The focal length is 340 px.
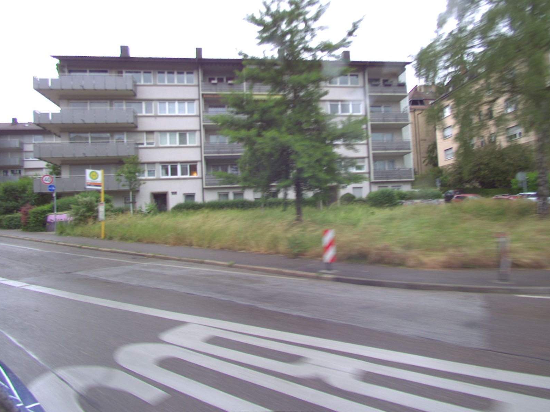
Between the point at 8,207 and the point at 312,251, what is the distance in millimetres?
28975

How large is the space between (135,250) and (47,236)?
828 centimetres

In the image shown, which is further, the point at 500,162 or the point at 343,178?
the point at 500,162

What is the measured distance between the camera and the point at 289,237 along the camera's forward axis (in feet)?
34.9

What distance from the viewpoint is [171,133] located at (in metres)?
31.8

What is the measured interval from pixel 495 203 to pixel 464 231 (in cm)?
1094

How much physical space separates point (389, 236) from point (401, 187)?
2638cm

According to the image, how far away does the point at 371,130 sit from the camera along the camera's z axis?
547 inches

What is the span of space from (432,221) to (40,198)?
3077 cm

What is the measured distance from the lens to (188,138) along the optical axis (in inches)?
1246

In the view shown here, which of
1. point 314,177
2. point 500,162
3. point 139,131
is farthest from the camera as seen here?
point 500,162

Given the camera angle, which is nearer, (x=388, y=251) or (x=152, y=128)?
(x=388, y=251)

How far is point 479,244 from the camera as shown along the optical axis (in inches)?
323

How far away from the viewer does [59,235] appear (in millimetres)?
16024

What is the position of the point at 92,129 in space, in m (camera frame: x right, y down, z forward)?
(-16.30, -6.67, 30.81)

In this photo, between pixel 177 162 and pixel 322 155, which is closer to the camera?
pixel 322 155

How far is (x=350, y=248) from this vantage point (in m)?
9.06

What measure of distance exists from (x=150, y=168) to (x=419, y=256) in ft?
90.5

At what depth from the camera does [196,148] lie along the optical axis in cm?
3153

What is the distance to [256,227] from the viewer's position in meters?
11.8

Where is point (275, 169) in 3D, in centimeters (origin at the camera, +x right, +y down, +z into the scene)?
(1, -147, 1394)

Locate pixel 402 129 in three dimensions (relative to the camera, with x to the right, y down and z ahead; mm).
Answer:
(13258, -7767, 35661)

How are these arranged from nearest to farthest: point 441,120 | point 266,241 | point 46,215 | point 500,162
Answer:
1. point 266,241
2. point 441,120
3. point 46,215
4. point 500,162
